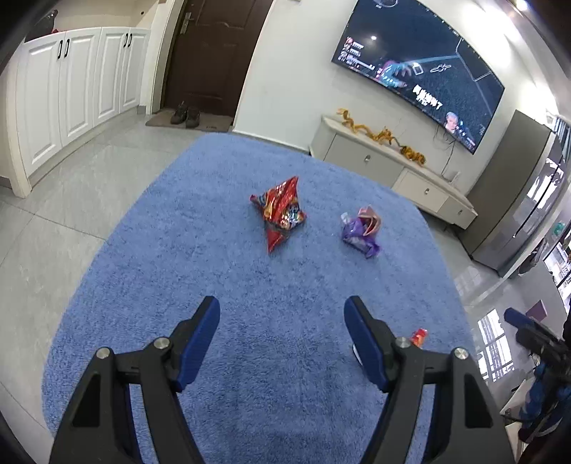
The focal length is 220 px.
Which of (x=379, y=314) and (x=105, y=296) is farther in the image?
(x=379, y=314)

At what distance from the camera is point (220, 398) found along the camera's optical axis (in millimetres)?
136

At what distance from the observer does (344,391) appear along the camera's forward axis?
0.542ft

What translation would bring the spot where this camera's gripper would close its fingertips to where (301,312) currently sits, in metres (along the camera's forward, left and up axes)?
(0.086, -0.020, -0.039)

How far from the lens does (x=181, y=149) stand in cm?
130.1

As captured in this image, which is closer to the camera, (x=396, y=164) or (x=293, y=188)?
(x=293, y=188)

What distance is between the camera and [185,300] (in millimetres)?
187

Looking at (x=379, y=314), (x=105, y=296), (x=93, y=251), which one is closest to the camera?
(x=105, y=296)

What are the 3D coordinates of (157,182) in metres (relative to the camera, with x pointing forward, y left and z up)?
(0.287, 0.190, 0.088)

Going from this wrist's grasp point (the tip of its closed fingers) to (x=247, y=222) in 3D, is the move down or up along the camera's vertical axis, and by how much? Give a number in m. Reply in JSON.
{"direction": "up", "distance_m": 0.058}

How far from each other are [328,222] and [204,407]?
297 mm

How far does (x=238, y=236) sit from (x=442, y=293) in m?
0.355

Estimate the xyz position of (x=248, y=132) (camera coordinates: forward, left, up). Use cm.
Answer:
(153.8, 26.3, 83.4)

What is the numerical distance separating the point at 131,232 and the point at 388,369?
0.270 metres

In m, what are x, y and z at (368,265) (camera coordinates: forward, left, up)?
(0.297, -0.124, -0.036)

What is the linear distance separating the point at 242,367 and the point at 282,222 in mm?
174

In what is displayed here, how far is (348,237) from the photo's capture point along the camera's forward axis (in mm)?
307

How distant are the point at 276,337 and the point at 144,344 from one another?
121mm

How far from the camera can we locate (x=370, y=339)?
0.078 metres

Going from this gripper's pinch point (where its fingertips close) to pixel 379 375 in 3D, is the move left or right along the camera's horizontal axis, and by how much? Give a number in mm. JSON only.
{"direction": "right", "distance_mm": 36}

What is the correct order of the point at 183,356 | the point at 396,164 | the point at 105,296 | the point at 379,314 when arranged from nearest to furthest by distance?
the point at 183,356 → the point at 105,296 → the point at 379,314 → the point at 396,164

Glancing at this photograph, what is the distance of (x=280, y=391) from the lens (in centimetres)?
15.4

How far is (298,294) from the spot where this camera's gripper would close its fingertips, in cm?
10.4

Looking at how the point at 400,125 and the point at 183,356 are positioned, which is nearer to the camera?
the point at 183,356

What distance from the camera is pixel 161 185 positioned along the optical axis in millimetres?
285

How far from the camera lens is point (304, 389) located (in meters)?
0.160

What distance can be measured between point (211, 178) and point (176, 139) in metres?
1.417
